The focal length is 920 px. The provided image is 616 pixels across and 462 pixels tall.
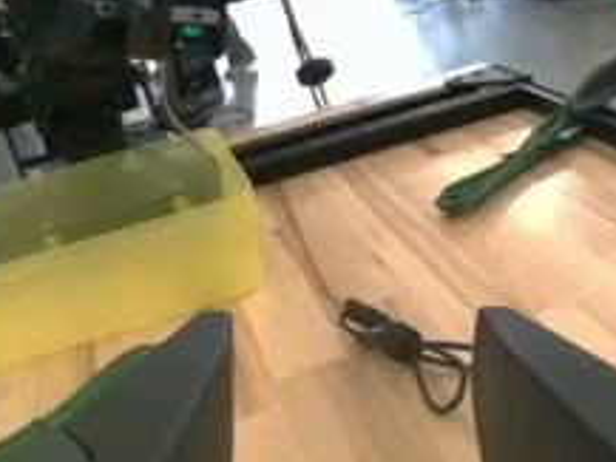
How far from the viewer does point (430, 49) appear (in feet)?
14.234

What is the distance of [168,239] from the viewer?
548 millimetres

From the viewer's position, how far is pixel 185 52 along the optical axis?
1.931 ft

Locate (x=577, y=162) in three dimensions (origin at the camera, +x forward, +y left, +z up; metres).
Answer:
(0.662, -0.191, 0.049)

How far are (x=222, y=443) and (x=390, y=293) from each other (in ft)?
1.500

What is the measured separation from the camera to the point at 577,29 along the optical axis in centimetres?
418.0

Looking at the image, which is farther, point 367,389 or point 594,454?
point 367,389

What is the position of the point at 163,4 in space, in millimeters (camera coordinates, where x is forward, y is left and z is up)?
(569, 91, 142)

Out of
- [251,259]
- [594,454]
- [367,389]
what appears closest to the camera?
[594,454]

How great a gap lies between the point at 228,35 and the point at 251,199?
123 mm

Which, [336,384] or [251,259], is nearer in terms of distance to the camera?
[336,384]

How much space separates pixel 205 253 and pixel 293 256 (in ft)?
0.266

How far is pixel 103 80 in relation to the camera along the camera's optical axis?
0.712 meters

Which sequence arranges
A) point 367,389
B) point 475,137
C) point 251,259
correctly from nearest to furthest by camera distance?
point 367,389 < point 251,259 < point 475,137

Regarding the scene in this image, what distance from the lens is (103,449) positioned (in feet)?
0.227

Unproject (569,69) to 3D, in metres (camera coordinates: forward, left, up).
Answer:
(3.606, -1.015, 0.634)

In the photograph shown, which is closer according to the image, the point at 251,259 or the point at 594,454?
the point at 594,454

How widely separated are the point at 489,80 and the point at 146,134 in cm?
31.0

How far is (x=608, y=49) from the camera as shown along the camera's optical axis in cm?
374.1

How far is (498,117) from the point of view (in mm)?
794

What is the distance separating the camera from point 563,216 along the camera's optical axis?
58.4 cm

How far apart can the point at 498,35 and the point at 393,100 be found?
12.185 ft

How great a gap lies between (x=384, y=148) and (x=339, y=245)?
18.3 centimetres
